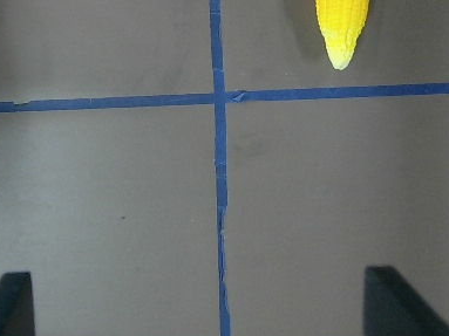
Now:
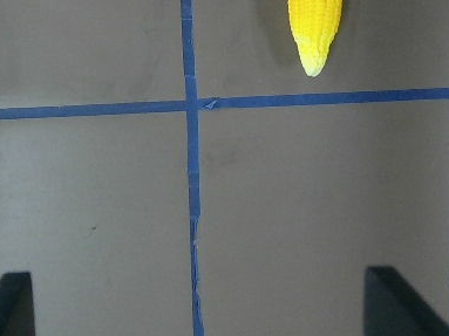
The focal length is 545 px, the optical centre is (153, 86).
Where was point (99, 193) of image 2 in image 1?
[128, 184]
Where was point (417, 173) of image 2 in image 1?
[443, 166]
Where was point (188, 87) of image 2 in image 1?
[216, 80]
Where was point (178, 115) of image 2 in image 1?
[206, 107]
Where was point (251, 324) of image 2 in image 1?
[277, 314]
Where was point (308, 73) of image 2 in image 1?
[336, 66]
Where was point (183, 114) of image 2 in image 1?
[211, 106]
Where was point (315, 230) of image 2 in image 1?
[341, 221]
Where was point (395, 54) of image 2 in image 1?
[421, 48]
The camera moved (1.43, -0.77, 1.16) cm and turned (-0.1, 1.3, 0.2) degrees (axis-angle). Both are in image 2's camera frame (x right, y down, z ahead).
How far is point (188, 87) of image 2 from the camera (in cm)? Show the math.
In image 1: (216, 80)
Lens distortion: small
Without the rotation = (216, 80) rotated by (0.1, -1.3, -0.2) degrees = (203, 79)
Shift in x = 203 - 188 = 15 px
Pixels from centre = 203 - 153 = 50 px
Depth = (focal length * move right - pixels from centre * move ahead) / shift = (545 * 1.43 - 50 * 1.16) / 15 = (779.35 - 58) / 15 = 721.35 / 15 = 48.1 cm
